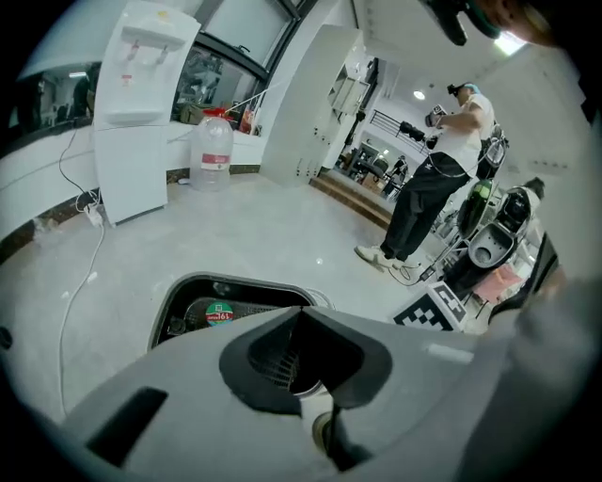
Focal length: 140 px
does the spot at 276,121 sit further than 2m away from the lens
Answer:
No.
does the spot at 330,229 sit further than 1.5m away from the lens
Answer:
No.
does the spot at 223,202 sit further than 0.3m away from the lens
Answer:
Yes.
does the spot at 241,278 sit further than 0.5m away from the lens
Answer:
No.
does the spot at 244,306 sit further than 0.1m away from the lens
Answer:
Yes.
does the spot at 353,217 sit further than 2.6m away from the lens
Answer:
No.
